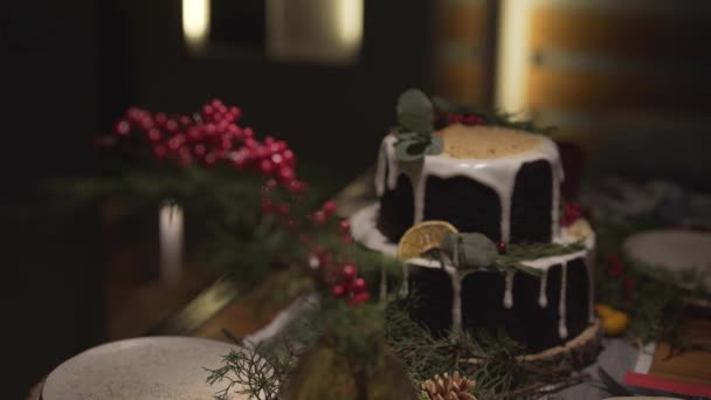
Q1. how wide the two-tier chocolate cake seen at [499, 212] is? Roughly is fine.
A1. Roughly 175 millimetres

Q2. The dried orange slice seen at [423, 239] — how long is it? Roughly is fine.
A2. Roughly 49 millimetres

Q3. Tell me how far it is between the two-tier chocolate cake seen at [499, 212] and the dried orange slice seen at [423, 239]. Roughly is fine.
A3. Roughly 68 millimetres

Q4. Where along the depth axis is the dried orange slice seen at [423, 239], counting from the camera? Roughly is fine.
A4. Roughly 1104 millimetres

